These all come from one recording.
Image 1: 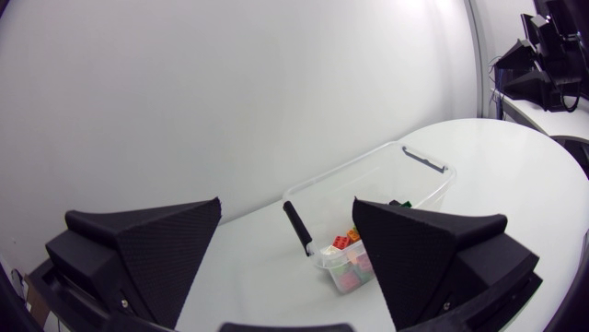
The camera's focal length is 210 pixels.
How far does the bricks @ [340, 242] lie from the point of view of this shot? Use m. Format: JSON {"estimate_m": 0.414}
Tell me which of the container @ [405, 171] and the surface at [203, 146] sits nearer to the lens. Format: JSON {"estimate": "container @ [405, 171]"}
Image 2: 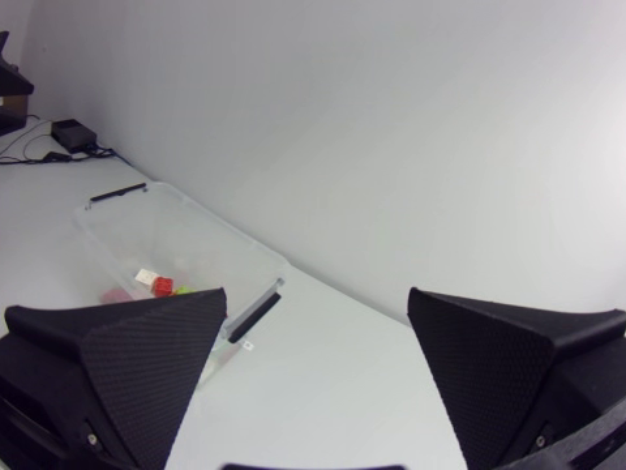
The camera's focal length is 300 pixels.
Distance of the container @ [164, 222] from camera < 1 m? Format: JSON {"estimate": true}
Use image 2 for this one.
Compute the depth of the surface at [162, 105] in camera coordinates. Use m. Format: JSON {"estimate_m": 0.708}
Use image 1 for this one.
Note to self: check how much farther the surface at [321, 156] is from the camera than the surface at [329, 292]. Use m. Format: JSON {"estimate_m": 0.351}
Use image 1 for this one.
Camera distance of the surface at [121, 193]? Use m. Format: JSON {"estimate_m": 0.496}
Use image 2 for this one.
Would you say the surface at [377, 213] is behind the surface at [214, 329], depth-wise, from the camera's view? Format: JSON {"estimate": true}
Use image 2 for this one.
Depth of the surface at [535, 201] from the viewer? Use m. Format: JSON {"estimate_m": 0.461}
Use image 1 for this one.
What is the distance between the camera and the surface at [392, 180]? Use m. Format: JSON {"estimate_m": 0.443}
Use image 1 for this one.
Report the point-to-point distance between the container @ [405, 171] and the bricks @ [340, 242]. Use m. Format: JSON {"estimate_m": 0.212}
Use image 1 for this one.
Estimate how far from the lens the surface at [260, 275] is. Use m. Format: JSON {"estimate_m": 0.416}
